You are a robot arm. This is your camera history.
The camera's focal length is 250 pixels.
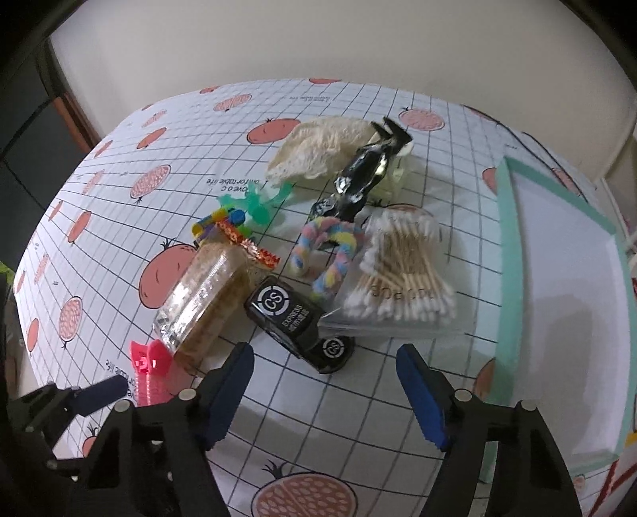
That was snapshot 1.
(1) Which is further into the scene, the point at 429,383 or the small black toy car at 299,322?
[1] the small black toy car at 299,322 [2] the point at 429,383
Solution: [1] the small black toy car at 299,322
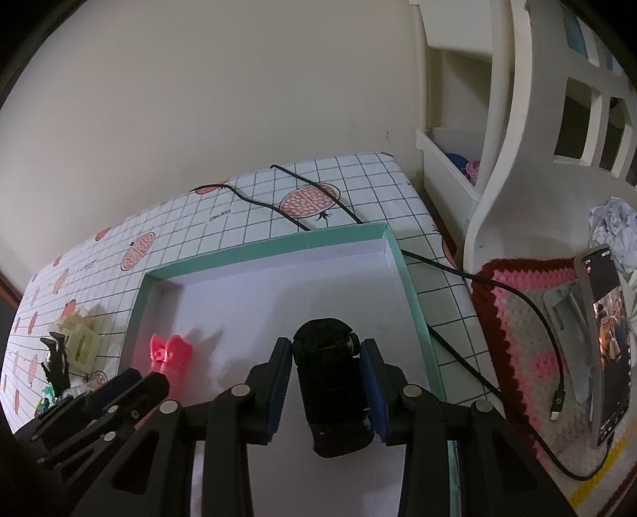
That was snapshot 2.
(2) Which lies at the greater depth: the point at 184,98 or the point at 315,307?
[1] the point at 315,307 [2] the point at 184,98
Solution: [2] the point at 184,98
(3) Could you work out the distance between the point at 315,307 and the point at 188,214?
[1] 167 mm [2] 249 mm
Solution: [2] 249 mm
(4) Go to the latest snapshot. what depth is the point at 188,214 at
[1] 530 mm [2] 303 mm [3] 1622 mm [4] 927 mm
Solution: [2] 303 mm
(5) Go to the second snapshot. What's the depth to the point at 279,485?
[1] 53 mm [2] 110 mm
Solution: [2] 110 mm
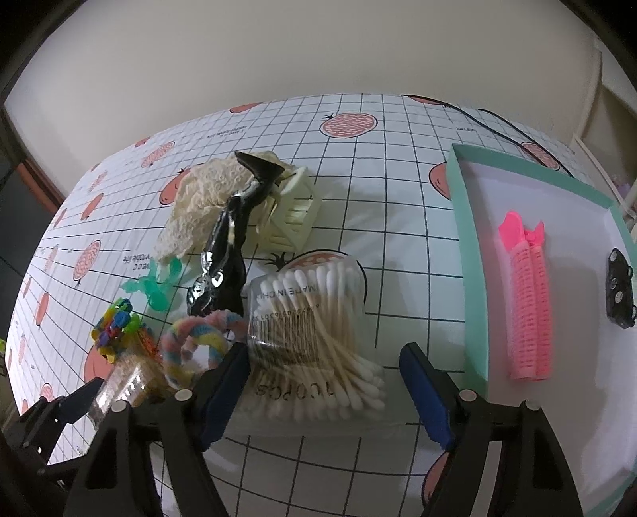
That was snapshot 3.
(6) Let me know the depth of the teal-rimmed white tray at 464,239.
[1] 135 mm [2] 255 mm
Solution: [1] 135 mm
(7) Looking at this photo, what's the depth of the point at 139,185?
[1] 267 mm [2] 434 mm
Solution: [1] 267 mm
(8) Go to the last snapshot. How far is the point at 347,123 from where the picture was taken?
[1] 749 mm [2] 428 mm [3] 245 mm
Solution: [3] 245 mm
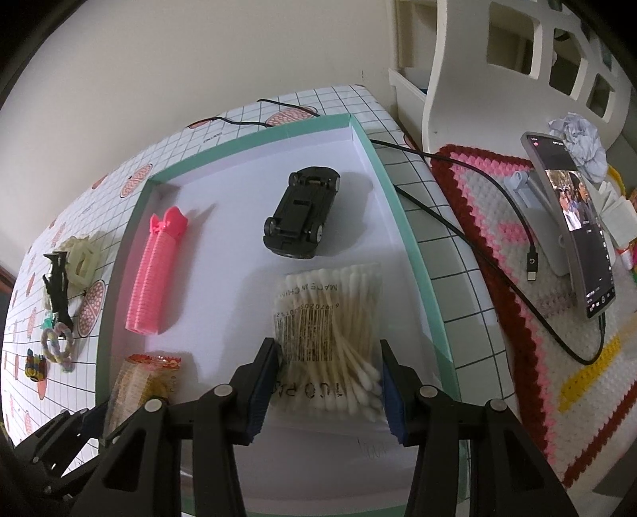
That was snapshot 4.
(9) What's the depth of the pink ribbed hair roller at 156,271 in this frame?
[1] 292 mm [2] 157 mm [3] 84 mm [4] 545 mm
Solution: [2] 157 mm
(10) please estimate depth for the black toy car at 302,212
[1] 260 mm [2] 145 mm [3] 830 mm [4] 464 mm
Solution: [2] 145 mm
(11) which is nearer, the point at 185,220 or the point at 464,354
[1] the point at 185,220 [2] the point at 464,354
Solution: [2] the point at 464,354
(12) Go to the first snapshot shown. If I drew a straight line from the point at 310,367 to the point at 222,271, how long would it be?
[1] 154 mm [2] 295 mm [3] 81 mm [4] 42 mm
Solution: [3] 81 mm
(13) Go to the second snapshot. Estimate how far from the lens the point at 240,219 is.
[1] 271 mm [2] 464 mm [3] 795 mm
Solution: [1] 271 mm
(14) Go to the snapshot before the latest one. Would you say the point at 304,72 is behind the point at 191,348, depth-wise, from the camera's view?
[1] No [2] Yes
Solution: [2] Yes
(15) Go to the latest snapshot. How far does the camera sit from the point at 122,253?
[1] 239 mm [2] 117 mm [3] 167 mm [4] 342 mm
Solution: [3] 167 mm
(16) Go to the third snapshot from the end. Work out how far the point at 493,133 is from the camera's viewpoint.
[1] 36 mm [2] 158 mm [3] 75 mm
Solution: [2] 158 mm
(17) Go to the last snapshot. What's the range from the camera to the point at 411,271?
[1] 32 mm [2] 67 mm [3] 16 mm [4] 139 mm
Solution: [4] 139 mm
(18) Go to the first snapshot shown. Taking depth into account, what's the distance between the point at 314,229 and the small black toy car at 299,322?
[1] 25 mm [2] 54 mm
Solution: [2] 54 mm
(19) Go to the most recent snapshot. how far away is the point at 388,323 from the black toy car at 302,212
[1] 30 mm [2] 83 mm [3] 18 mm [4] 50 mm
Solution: [2] 83 mm
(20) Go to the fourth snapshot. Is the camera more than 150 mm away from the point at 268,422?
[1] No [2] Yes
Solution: [1] No
